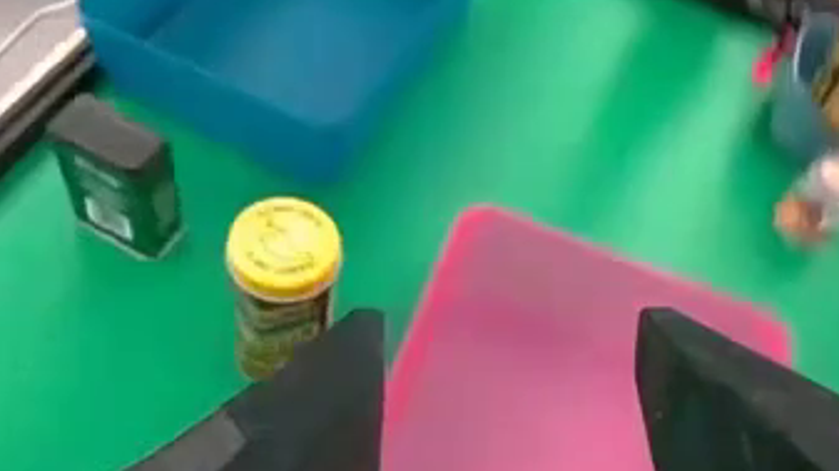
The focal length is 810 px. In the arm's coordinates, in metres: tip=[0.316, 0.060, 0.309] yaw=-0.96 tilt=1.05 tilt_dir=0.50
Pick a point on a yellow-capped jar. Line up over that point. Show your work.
Yellow-capped jar: at (287, 250)
Going straight down, the gripper lands: below the picture
Offset right in the picture ~ -0.042 m
Offset up in the picture ~ 0.154 m
Picture right, in the arm's axes = (cos(yaw), sin(yaw)) = (cos(-0.96), sin(-0.96)) = (0.574, -0.819)
Picture up, in the arm's axes = (-sin(yaw), cos(yaw)) = (0.819, 0.574)
Move = offset right * picture right + offset up * picture up = -0.042 * (0.574, -0.819) + 0.154 * (0.819, 0.574) = (0.102, 0.123) m
New position = tip + move = (0.316, 0.060) + (0.102, 0.123) = (0.418, 0.183) m
Distance to move = sqrt(0.102**2 + 0.123**2) = 0.160 m
Lined up before moving (within 0.02 m)? 0.160 >= 0.02, so no
